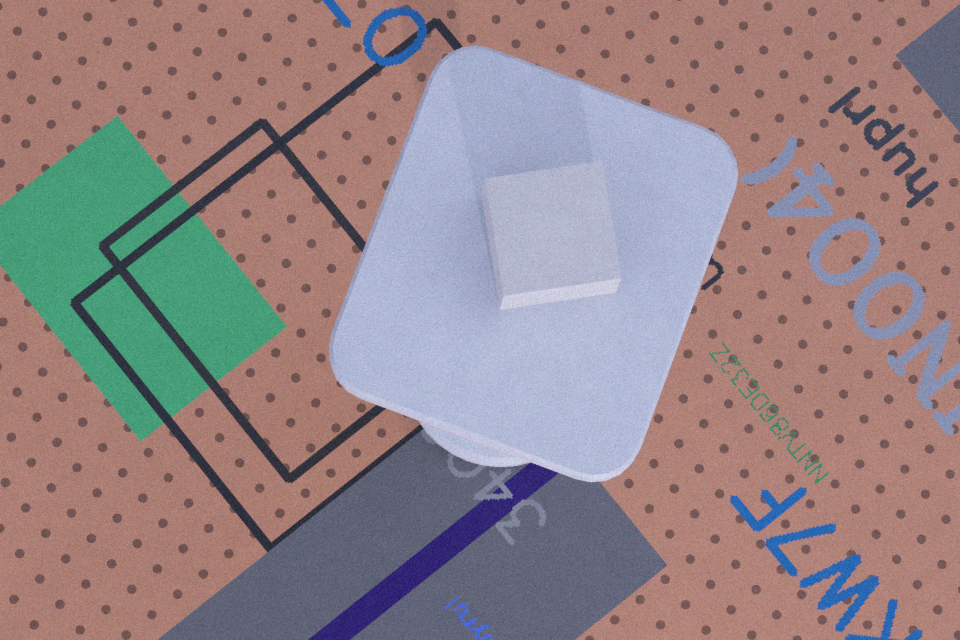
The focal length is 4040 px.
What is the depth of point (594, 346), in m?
0.989
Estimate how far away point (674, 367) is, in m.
1.185
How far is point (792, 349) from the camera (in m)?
1.188
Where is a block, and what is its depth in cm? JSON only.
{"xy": [551, 235], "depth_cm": 97.1}
